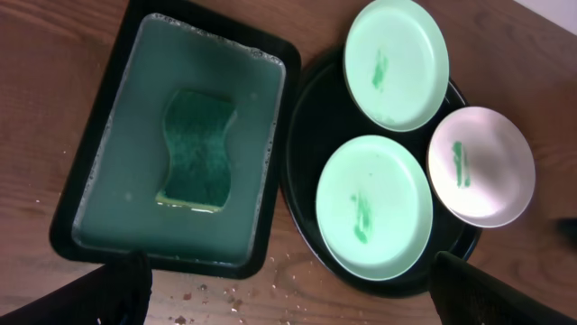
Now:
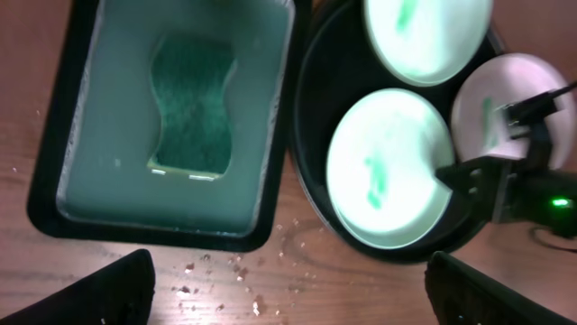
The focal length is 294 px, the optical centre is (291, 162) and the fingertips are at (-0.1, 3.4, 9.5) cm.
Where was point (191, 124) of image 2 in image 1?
[196, 163]
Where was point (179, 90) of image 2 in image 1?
[187, 134]
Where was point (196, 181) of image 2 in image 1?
[197, 213]
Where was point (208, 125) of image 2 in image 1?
[211, 164]
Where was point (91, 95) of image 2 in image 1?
[112, 138]
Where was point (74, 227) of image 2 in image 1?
[86, 251]
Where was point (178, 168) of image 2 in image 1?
[182, 201]
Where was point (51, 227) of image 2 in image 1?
[67, 251]
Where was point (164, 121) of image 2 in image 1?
[173, 160]
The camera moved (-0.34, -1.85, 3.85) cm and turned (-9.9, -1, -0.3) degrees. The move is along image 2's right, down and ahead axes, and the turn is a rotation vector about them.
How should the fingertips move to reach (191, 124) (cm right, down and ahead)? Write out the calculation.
In image 1: (196, 163)
Lens distortion: small
Corrected for the turn = (196, 163) rotated by (9.9, 1, 0.3) degrees = (200, 111)
Shift in y = 111 - 124 = -13 px
Pixels from centre = 111 - 162 = -51 px
Depth = (focal length * move down - pixels from centre * move ahead) / shift = (294 * (-1.85) - (-51) * 3.85) / (-13) = (-543.9 - (-196.35)) / (-13) = -347.55 / (-13) = 26.7 cm
Right of the camera = (x - centre x) * depth / focal length = (191 - 291) * 26.7 / 294 = -9.1 cm
Down from the camera = (y - centre y) * depth / focal length = (124 - 162) * 26.7 / 294 = -3.5 cm
Offset = (right, down, depth) - fingertips = (-9.1, -3.5, 26.7) - (-0.1, 3.4, 9.5) = (-9.0, -6.9, 17.2) cm
Between the fingers? no
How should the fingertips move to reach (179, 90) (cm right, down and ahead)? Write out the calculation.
In image 1: (187, 134)
Lens distortion: small
Corrected for the turn = (187, 134) rotated by (9.9, 1, 0.3) degrees = (190, 81)
Shift in x = 190 - 179 = 11 px
Pixels from centre = 190 - 291 = -101 px
Depth = (focal length * move right - pixels from centre * move ahead) / shift = (294 * (-0.34) - (-101) * 3.85) / 11 = (-99.96 - (-388.85)) / 11 = 288.89 / 11 = 26.3 cm
Right of the camera = (x - centre x) * depth / focal length = (179 - 291) * 26.3 / 294 = -10.0 cm
Down from the camera = (y - centre y) * depth / focal length = (90 - 162) * 26.3 / 294 = -6.4 cm
Offset = (right, down, depth) - fingertips = (-10.0, -6.4, 26.3) - (-0.1, 3.4, 9.5) = (-9.9, -9.8, 16.8) cm
Between the fingers? no
